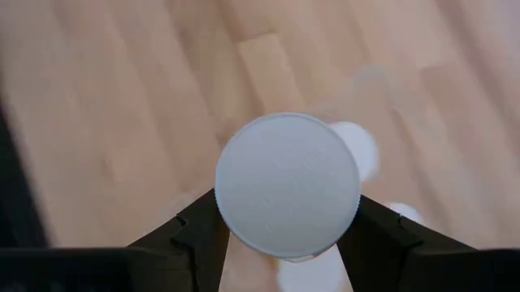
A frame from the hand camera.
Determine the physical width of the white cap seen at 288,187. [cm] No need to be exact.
4 cm
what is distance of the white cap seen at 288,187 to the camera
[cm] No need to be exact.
8 cm
